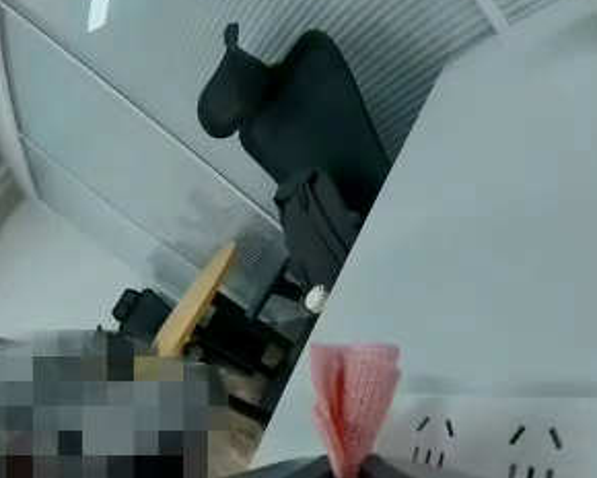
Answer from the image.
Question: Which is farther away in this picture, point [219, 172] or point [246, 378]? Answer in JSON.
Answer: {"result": "point [246, 378]"}

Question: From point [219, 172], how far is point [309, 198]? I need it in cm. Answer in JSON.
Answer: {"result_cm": 69}

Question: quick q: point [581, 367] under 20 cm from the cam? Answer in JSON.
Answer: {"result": true}

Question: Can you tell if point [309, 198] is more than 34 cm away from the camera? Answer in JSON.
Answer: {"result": true}

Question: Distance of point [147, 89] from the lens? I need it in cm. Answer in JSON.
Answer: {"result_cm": 118}

